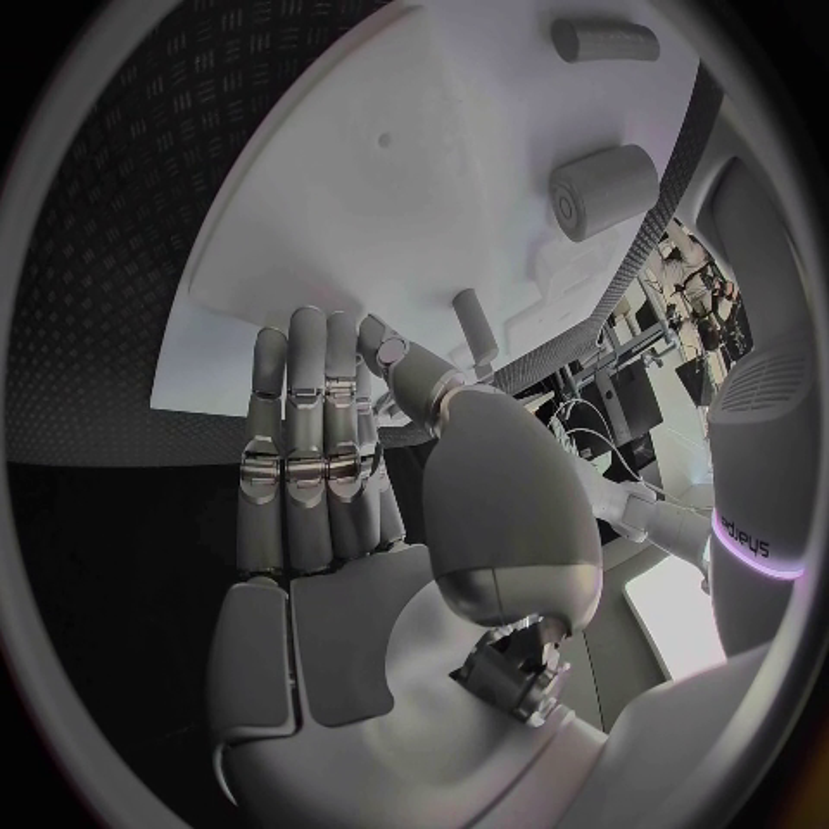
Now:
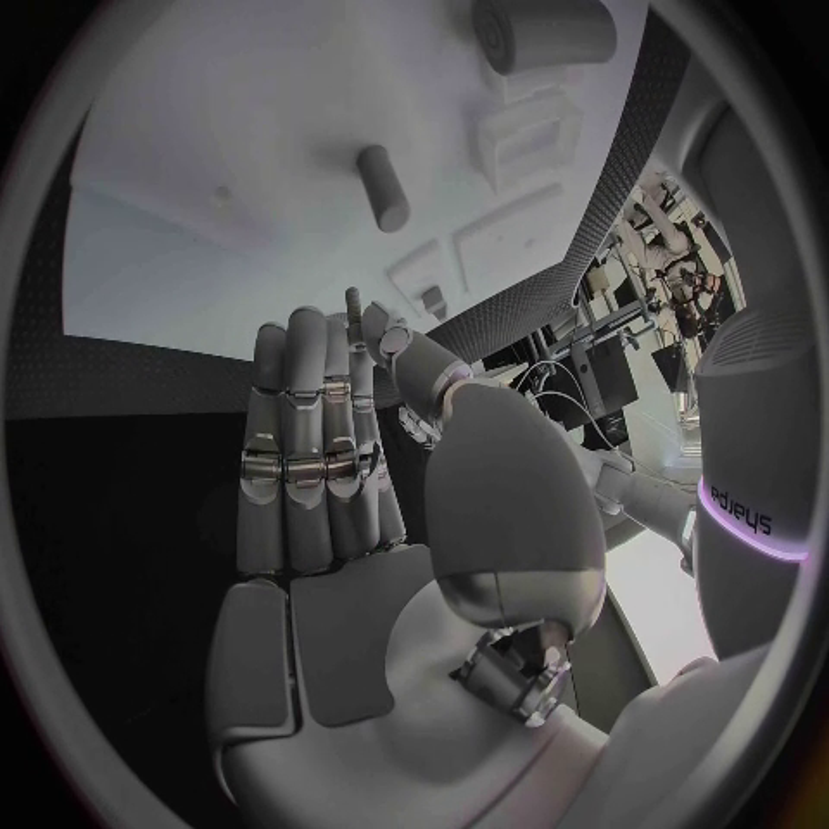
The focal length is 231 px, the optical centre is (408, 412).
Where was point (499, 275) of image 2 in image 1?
[536, 340]
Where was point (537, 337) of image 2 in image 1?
[564, 371]
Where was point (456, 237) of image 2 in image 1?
[507, 324]
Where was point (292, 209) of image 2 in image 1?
[395, 330]
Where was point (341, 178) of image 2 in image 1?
[437, 310]
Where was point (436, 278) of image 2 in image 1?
hidden
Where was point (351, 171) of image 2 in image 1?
[447, 307]
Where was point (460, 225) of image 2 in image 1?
[511, 315]
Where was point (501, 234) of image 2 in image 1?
[542, 316]
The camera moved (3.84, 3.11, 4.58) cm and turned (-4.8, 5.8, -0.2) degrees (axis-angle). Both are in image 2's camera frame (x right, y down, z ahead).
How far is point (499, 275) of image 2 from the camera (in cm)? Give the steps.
In image 1: (536, 340)
Lens distortion: too large to triangulate
Estimated depth ≈ 26.1 cm
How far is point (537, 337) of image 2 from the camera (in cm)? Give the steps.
In image 1: (564, 371)
Lens distortion: too large to triangulate
Estimated depth ≈ 107.9 cm
